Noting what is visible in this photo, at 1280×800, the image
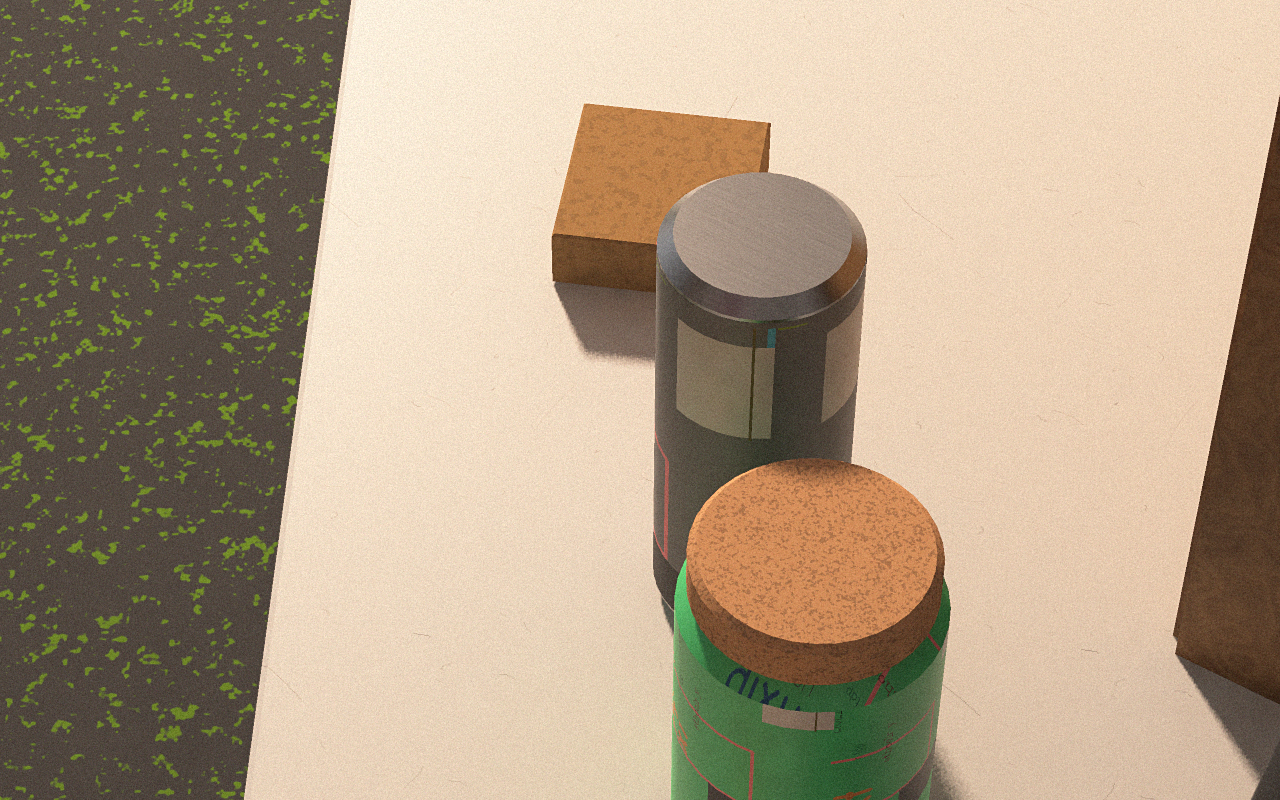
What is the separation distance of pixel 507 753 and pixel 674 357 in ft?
0.403

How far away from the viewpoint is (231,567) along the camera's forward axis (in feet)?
6.084

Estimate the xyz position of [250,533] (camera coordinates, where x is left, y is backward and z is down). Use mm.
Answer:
(224, -1872, 77)

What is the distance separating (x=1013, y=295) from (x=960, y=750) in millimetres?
174

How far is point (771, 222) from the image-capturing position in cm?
82.0

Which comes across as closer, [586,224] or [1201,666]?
[1201,666]

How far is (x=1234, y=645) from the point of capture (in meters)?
0.880

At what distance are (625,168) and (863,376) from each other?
0.329ft

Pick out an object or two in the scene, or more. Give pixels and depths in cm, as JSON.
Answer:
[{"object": "box", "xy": [640, 186], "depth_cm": 99.3}, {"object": "can", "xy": [750, 342], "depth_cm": 80.8}]

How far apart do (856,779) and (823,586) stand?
2.12 inches

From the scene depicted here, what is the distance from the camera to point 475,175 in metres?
1.026

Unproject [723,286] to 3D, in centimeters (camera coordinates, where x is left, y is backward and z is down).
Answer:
(-2.1, -80.4, -2.8)

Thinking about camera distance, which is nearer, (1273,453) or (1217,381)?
(1273,453)

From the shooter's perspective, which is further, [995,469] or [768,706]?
[995,469]

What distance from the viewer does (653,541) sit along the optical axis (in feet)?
2.960

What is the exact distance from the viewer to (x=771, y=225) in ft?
2.687

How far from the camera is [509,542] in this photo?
3.030 feet

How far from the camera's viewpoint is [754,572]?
770 mm
